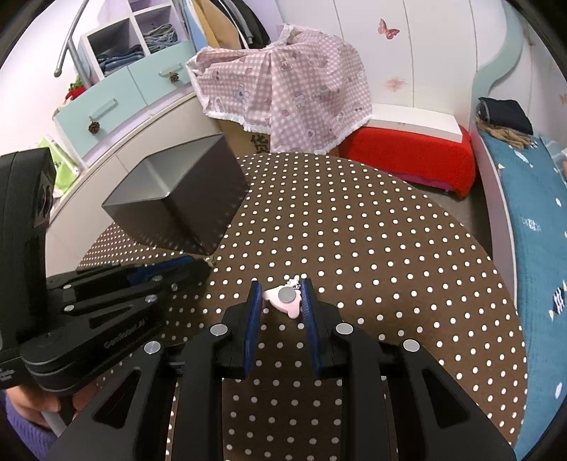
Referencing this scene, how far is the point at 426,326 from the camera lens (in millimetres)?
99

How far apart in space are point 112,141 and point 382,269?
3.307 ft

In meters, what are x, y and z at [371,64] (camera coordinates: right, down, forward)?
(0.534, -0.997, 0.894)

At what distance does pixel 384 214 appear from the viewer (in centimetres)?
15.9

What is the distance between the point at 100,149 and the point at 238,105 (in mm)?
604

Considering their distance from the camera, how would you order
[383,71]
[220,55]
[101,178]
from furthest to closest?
[383,71]
[220,55]
[101,178]

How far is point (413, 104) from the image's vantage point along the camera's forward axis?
95.3cm

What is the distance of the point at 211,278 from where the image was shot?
0.168 metres

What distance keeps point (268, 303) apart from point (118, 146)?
85.8cm

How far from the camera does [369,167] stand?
0.200m

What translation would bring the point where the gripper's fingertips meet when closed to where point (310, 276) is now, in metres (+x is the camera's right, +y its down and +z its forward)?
(0.020, -0.010, 0.016)

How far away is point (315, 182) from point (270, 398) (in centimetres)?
18.4

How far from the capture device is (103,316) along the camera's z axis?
77 millimetres

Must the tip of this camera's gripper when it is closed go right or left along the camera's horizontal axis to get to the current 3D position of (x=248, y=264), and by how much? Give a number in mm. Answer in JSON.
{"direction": "left", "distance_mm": 25}

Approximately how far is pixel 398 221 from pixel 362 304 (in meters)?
0.074

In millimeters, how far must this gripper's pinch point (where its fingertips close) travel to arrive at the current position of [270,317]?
17

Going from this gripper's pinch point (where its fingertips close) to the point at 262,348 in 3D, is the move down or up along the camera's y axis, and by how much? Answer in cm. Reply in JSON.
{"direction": "down", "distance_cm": 3.2}

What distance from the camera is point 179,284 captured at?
13.2 cm

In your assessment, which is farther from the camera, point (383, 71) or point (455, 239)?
point (383, 71)

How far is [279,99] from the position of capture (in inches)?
24.38

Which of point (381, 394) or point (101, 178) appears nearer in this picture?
point (381, 394)

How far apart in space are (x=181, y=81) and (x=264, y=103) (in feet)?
1.706

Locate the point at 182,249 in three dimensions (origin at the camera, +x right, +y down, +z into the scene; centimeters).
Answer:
(-9.0, 1.2, 18.9)

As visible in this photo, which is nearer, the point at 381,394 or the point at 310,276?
the point at 381,394

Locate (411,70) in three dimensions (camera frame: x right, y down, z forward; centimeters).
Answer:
(74.4, -93.5, 79.7)

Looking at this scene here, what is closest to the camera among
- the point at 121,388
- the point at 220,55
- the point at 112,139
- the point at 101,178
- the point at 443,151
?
the point at 121,388

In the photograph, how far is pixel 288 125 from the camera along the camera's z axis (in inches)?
26.38
